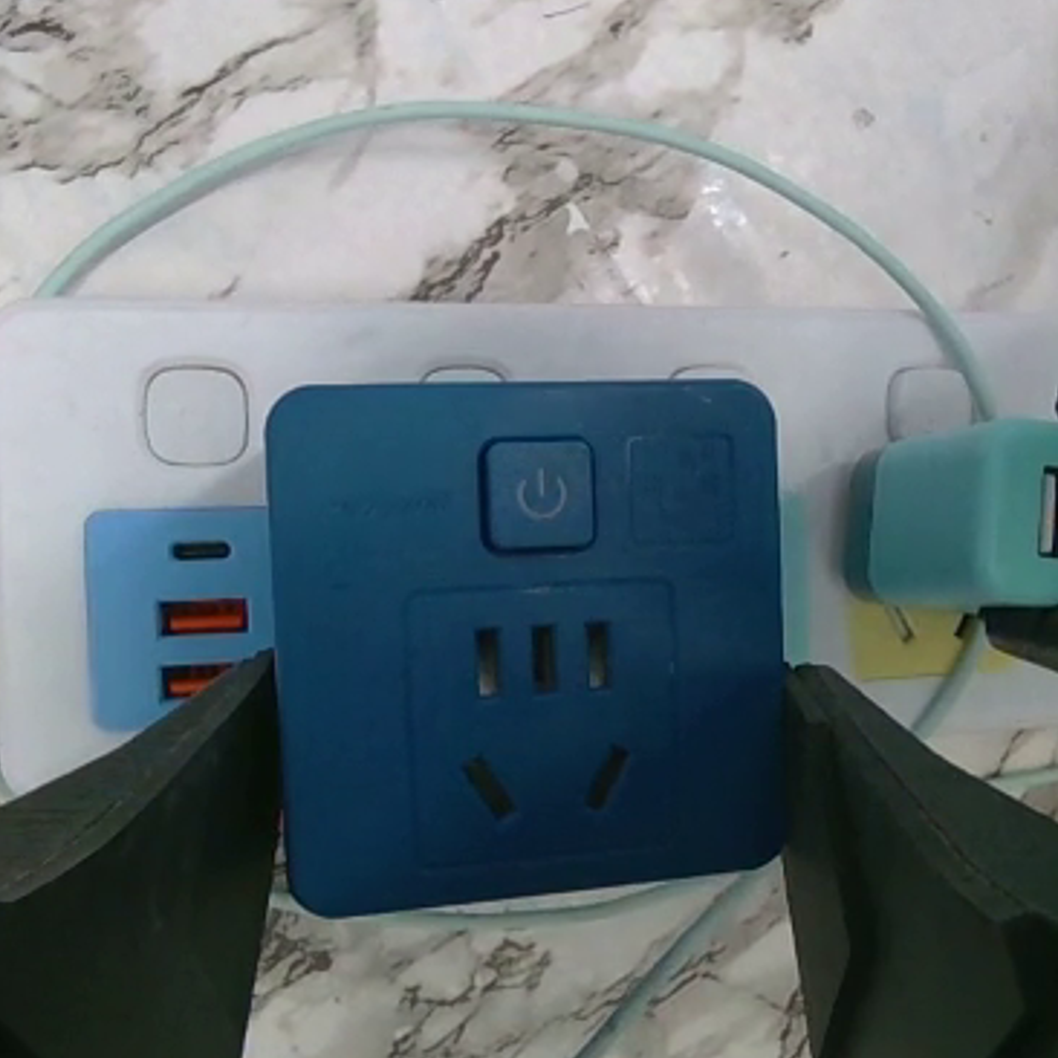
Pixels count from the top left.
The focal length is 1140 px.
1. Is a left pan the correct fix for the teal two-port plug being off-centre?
No
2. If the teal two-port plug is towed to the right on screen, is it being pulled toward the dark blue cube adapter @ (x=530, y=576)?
No
